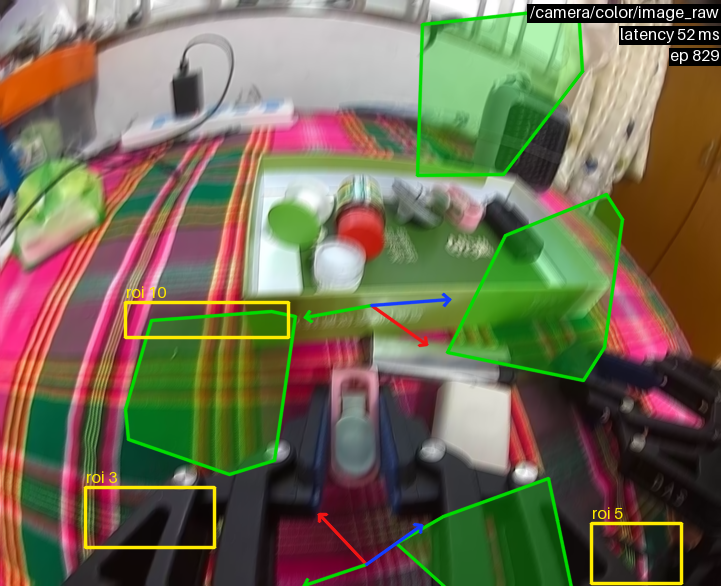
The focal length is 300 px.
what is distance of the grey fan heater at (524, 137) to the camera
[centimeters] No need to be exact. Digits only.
27
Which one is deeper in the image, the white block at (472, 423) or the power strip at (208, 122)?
power strip
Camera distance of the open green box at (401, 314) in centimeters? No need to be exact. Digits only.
14
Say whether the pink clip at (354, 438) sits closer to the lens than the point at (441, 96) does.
yes
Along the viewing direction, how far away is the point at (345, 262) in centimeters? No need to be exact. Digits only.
16
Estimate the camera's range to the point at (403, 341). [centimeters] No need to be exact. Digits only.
14
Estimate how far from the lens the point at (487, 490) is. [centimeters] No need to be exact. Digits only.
6
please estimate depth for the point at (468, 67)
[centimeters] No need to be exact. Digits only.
53
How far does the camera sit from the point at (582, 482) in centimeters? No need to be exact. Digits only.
11
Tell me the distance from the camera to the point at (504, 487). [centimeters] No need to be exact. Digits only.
6
